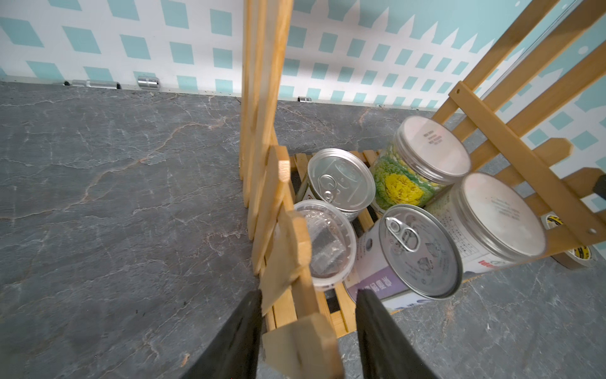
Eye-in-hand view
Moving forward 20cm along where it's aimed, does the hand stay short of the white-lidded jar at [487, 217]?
no

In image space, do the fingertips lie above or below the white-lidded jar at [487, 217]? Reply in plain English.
In the photo, the fingertips are below the white-lidded jar at [487, 217].

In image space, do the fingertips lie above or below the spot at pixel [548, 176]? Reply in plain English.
In the photo, the fingertips are below the spot at pixel [548, 176].

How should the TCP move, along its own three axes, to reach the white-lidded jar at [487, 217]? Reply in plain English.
It's 16.1cm right, 2.3cm down and 9.3cm forward.

